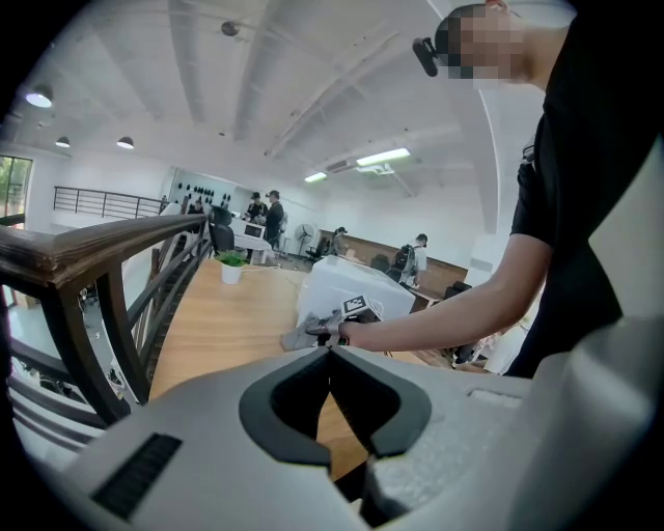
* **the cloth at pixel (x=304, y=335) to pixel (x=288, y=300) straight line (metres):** 0.40
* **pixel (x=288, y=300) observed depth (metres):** 0.77
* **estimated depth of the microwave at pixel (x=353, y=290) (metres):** 0.42
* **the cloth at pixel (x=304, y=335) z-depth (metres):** 0.40
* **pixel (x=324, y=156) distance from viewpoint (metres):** 4.02
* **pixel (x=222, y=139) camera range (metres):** 3.84
